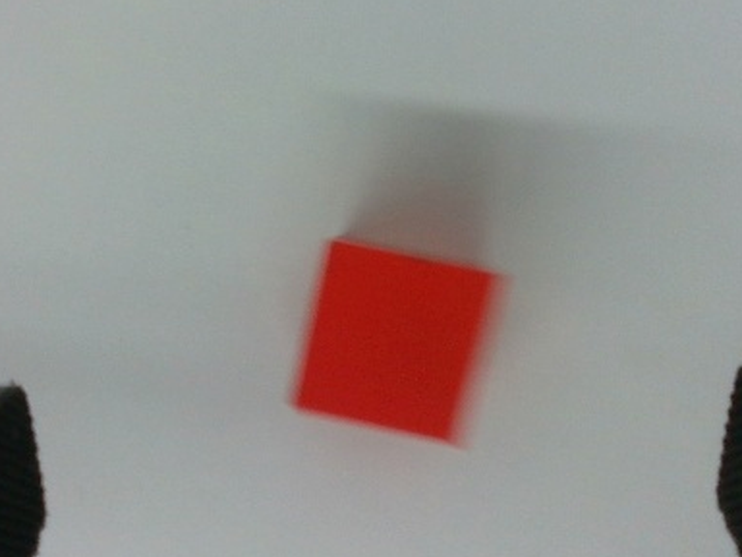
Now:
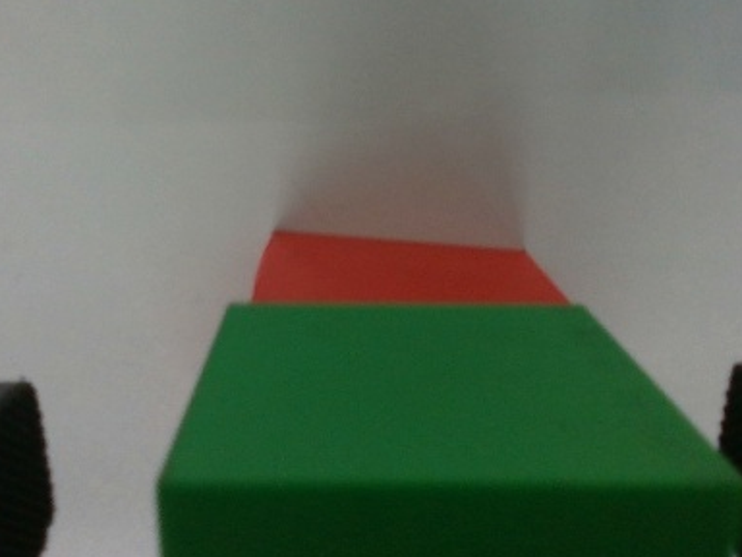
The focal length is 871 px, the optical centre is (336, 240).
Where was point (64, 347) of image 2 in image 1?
[193, 297]
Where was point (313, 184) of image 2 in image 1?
[348, 220]
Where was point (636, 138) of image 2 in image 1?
[539, 215]
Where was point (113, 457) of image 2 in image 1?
[210, 369]
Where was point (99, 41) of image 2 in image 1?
[240, 128]
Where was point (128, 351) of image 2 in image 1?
[229, 304]
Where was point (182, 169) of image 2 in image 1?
[275, 202]
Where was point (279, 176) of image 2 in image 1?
[329, 213]
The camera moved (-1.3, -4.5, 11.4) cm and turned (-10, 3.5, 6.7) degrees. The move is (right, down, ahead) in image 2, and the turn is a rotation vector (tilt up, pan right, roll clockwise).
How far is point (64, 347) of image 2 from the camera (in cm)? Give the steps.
Same point in image 1: (193, 297)
Lens distortion: small
With the camera's turn undone = (193, 297) rotated by (10, -3.5, -6.7) degrees = (136, 164)
Parallax in y = 164 - 347 = -183 px
Pixels from centre = 164 - 240 = -76 px
Depth = (focal length × move down - pixels from centre × move ahead) / parallax = (871 × (-4.5) - (-76) × 11.4) / (-183) = (-3919.5 - (-866.4)) / (-183) = -3053.1 / (-183) = 16.7 cm
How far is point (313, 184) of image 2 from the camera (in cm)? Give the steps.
Same point in image 1: (348, 220)
Lens distortion: small
With the camera's turn undone = (348, 220) rotated by (10, -3.5, -6.7) degrees = (283, 68)
Parallax in y = 68 - 184 = -116 px
Pixels from centre = 68 - 240 = -172 px
Depth = (focal length × move down - pixels from centre × move ahead) / parallax = (871 × (-4.5) - (-172) × 11.4) / (-116) = (-3919.5 - (-1960.8)) / (-116) = -1958.7 / (-116) = 16.9 cm
